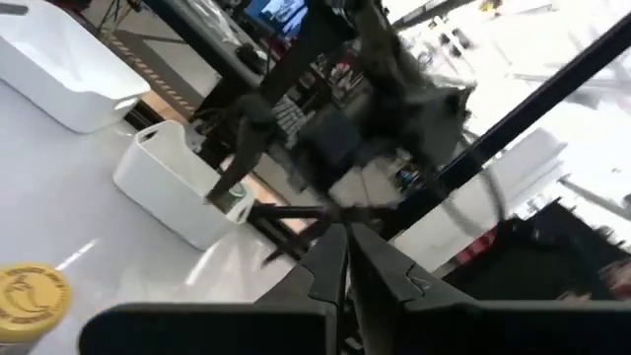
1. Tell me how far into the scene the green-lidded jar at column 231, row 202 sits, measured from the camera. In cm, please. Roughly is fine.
Somewhere near 47 cm.
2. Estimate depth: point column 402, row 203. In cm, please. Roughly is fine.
I'd estimate 65 cm.
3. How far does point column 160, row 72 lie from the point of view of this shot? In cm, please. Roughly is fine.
Somewhere near 280 cm.
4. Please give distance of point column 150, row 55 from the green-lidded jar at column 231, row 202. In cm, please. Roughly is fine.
My estimate is 304 cm.
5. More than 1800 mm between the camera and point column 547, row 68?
Yes
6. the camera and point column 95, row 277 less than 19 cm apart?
No
